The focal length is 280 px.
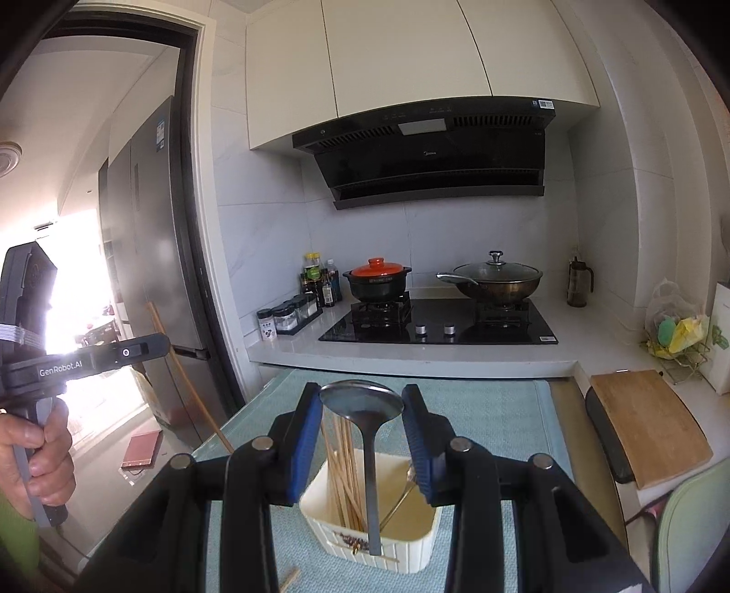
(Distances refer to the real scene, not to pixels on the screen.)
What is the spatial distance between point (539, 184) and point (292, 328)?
1110 millimetres

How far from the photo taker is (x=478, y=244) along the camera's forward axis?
109.1 cm

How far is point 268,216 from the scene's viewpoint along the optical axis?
103.6 cm

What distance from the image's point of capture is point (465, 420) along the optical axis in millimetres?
550

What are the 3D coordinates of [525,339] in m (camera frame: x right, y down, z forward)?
(0.478, 0.069, 0.712)

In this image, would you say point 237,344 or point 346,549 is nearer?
point 346,549

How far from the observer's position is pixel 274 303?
1.093m

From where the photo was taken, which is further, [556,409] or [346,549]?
[556,409]

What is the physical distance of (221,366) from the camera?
3.048 ft

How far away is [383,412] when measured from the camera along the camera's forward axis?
4.59 inches

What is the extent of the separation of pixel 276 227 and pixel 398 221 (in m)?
0.523

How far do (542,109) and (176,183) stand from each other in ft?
3.896

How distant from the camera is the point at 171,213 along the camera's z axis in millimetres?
801

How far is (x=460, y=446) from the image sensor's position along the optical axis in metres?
0.075

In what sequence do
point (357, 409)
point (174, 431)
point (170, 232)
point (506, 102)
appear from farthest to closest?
point (174, 431)
point (170, 232)
point (506, 102)
point (357, 409)

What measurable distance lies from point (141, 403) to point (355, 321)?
215.6 cm

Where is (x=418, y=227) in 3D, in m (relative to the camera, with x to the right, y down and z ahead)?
(0.251, -0.382, 1.160)

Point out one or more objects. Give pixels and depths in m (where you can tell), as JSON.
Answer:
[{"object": "red-lidded pot", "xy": [378, 281], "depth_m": 0.944}, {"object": "metal spoon", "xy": [370, 475]}, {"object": "holder", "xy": [402, 559]}, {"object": "wooden cutting board", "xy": [648, 424]}, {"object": "fridge", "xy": [151, 274], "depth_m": 0.970}, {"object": "lidded wok", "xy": [497, 278], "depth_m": 0.753}]
